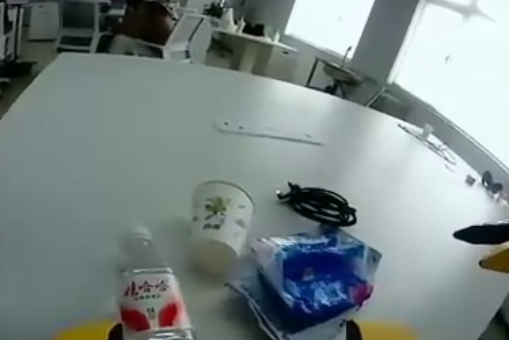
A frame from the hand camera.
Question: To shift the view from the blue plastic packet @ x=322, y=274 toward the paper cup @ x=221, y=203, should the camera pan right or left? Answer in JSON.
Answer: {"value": "left"}

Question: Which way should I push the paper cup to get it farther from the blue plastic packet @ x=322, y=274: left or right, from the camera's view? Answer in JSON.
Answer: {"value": "left"}

